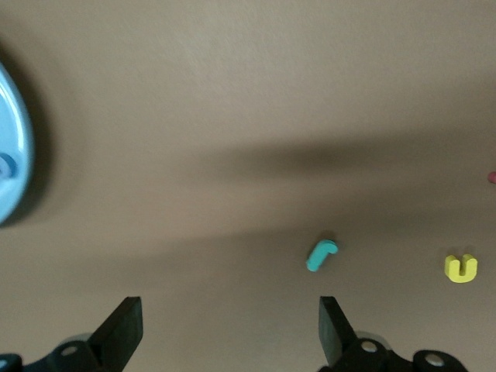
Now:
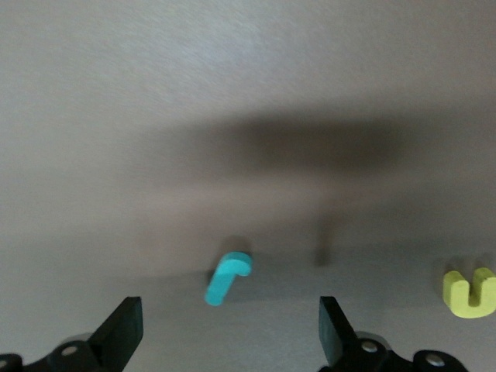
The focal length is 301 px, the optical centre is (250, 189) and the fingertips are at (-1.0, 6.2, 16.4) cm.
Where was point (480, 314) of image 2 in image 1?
[466, 280]
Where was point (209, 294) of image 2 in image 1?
[310, 264]
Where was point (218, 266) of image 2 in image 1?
[316, 246]
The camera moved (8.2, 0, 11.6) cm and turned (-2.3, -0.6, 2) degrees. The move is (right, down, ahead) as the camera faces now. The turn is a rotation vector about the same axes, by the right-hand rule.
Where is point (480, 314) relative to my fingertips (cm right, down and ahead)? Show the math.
Same point in image 1: (466, 280)
Lens distortion: small
Without the rotation = (466, 280) rotated by (2.3, 0.6, -2) degrees = (471, 260)
Disparity in y = 260 - 314 = -54 px
Pixels from centre = 260 - 189 = 71 px
Depth = (focal length · move down - pixels from centre · move ahead) / disparity = (301 · 0 - 71 · 11.6) / (-54) = (0 - 823.6) / (-54) = -823.6 / (-54) = 15.3 cm
Right of the camera = (x - centre x) · depth / focal length = (480 - 250) · 15.3 / 301 = 11.7 cm
Down from the camera = (y - centre y) · depth / focal length = (314 - 189) · 15.3 / 301 = 6.4 cm
Offset = (right, down, depth) - fingertips = (11.7, 6.4, 15.3) - (-1.0, 6.2, 16.4) = (12.7, 0.2, -1.1) cm
Between the fingers? no
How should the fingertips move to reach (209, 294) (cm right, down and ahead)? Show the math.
Same point in image 1: (310, 264)
Lens distortion: small
Without the rotation = (310, 264) rotated by (2.3, 0.6, -2) degrees = (315, 249)
Disparity in x = 315 - 209 = 106 px
Pixels from centre = 315 - 250 = 65 px
Depth = (focal length · move right - pixels from centre · move ahead) / disparity = (301 · 8.2 - 65 · 11.6) / 106 = (2468.2 - 754) / 106 = 1714.2 / 106 = 16.2 cm
Right of the camera = (x - centre x) · depth / focal length = (209 - 250) · 16.2 / 301 = -2.2 cm
Down from the camera = (y - centre y) · depth / focal length = (294 - 189) · 16.2 / 301 = 5.7 cm
Offset = (right, down, depth) - fingertips = (-2.2, 5.7, 16.2) - (-1.0, 6.2, 16.4) = (-1.2, -0.5, -0.2) cm
Between the fingers? yes
